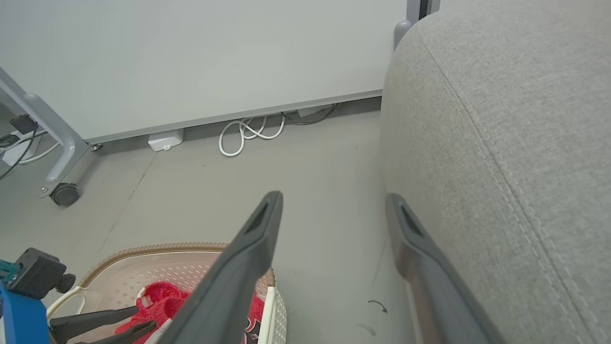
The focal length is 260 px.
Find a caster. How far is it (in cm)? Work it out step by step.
Location: (63, 194)
Edges: (56, 203), (75, 185)
Size in pixels = √((75 − 56)² + (203 − 185)²) = 26 px
Actual size ≈ 6.6 cm
Distance = focal length × actual size / size in pixels = 260 × 6.6 / 26 = 66.0 cm
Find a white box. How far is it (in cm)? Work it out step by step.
Location: (165, 141)
Edges: (149, 144), (182, 137)
Size in pixels = √((182 − 149)² + (144 − 137)²) = 34 px
Actual size ≈ 9.7 cm
Distance = focal length × actual size / size in pixels = 260 × 9.7 / 34 = 74.2 cm
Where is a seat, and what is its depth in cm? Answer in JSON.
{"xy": [528, 157], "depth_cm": 14.8}
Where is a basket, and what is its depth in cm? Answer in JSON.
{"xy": [158, 249], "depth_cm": 35.9}
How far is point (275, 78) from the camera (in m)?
0.648
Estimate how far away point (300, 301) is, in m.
0.443
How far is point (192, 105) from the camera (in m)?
0.684
